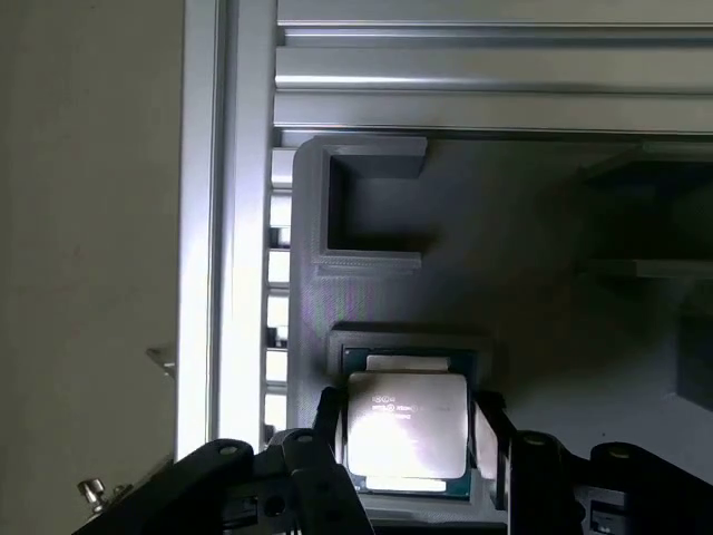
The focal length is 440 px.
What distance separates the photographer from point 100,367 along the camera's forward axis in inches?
41.70

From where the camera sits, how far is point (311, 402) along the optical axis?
16.5 cm

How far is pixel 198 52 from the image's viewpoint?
0.170m

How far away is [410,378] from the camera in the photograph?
0.490 feet

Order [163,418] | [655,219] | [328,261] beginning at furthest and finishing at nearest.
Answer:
[163,418] → [655,219] → [328,261]

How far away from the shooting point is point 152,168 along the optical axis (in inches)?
41.09

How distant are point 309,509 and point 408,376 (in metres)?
0.079

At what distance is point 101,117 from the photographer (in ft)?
3.448

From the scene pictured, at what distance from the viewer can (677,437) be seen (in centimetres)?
15.9

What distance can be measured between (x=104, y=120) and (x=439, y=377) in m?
1.176

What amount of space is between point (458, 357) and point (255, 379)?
8.0 cm

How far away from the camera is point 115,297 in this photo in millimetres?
1054

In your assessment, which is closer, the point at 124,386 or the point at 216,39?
the point at 216,39

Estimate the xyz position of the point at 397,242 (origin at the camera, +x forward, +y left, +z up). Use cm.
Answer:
(16.2, -1.5, 1.1)

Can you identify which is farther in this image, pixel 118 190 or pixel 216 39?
pixel 118 190

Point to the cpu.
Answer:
(407,428)

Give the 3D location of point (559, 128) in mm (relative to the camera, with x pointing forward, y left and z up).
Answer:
(163, -76, 54)

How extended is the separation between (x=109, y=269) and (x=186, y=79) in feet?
3.385
